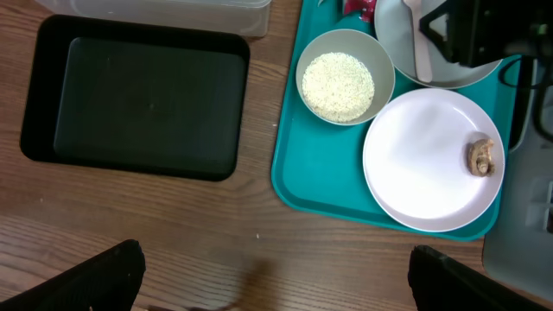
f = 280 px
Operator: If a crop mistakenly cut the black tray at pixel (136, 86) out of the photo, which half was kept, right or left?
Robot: right
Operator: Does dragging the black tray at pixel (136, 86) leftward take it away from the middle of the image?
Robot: yes
